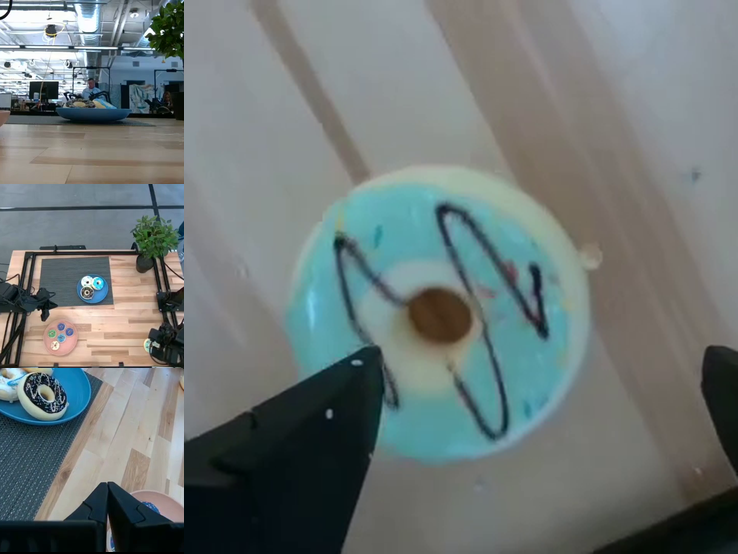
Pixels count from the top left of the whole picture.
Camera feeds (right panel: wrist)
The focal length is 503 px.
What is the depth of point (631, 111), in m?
0.142
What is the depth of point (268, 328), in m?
0.158
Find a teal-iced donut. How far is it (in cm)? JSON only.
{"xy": [441, 314], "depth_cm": 13.0}
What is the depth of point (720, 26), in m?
0.137
